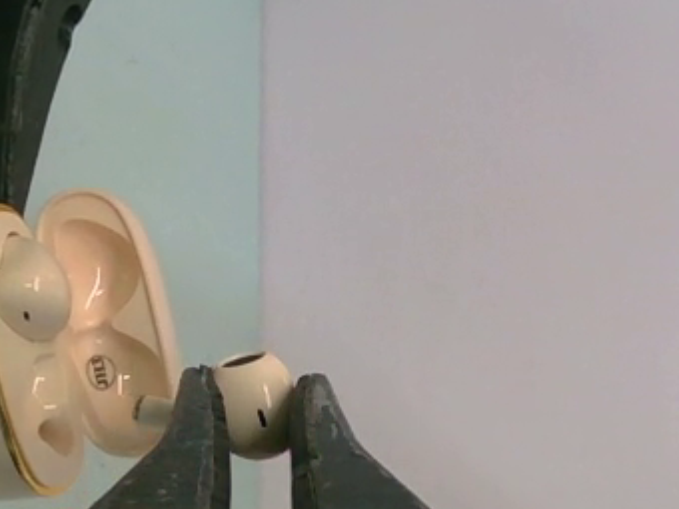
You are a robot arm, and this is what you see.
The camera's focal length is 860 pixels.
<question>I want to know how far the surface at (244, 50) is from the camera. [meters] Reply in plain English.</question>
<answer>Along the camera's viewing axis, the surface at (244, 50) is 0.886 m out.</answer>
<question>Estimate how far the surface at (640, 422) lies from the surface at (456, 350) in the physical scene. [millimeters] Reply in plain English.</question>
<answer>The surface at (640, 422) lies at a distance from the surface at (456, 350) of about 162 mm.</answer>
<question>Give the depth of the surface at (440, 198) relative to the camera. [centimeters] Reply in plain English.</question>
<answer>From where the picture was taken, the surface at (440, 198) is about 81.9 cm away.</answer>
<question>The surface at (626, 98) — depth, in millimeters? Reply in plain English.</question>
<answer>The range from the camera to the surface at (626, 98) is 778 mm.</answer>
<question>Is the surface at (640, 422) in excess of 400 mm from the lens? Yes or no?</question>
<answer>Yes.</answer>
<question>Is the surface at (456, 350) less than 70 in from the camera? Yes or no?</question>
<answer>Yes.</answer>
